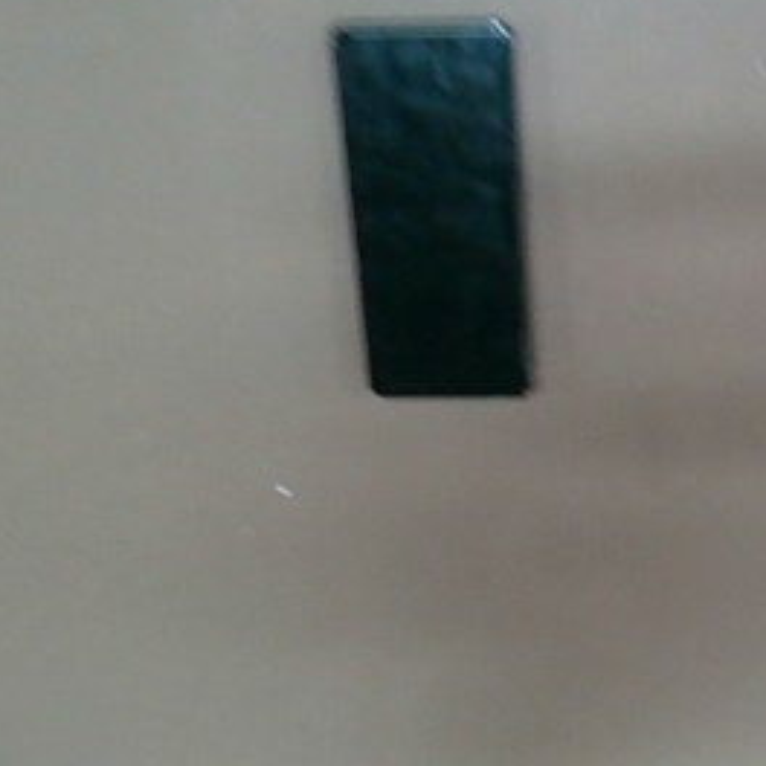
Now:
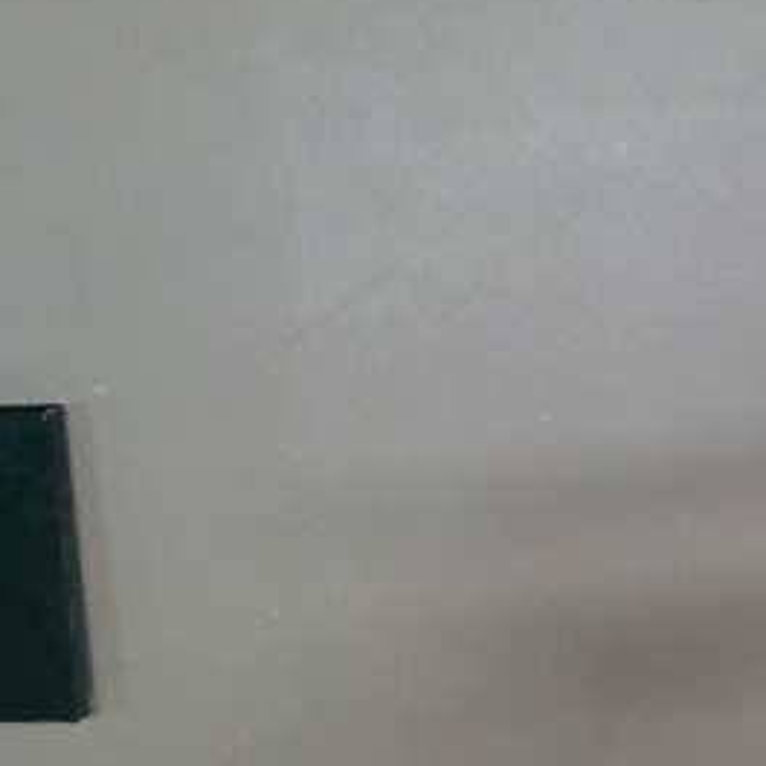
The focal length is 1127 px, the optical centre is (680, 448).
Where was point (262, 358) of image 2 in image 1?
[130, 0]
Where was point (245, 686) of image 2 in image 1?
[137, 385]
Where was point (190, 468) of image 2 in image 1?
[54, 132]
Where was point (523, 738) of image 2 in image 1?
[444, 459]
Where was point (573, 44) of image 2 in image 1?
out of view
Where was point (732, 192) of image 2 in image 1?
out of view
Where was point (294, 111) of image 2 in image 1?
out of view
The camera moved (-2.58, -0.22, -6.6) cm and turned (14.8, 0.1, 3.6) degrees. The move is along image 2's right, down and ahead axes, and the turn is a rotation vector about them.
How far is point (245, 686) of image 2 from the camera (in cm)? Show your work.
Same point in image 1: (137, 385)
Lens distortion: small
Corrected for the turn = (137, 385) rotated by (-14.8, -0.1, -3.6) degrees = (128, 715)
Shift in x = 128 − 245 = -117 px
Pixels from centre = 128 − 680 = -552 px
Depth = (focal length × move right − pixels from centre × move ahead) ÷ shift = (1127 × (-2.58) − (-552) × (-6.6)) ÷ (-117) = (-2907.66 − 3643.2) ÷ (-117) = -6550.86 ÷ (-117) = 56.0 cm
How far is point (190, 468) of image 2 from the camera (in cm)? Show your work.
Same point in image 1: (54, 132)
Lens distortion: small
Corrected for the turn = (54, 132) rotated by (-14.8, -0.1, -3.6) degrees = (63, 469)
Shift in x = 63 − 190 = -127 px
Pixels from centre = 63 − 680 = -617 px
Depth = (focal length × move right − pixels from centre × move ahead) ÷ shift = (1127 × (-2.58) − (-617) × (-6.6)) ÷ (-127) = (-2907.66 − 4072.2) ÷ (-127) = -6979.86 ÷ (-127) = 55.0 cm
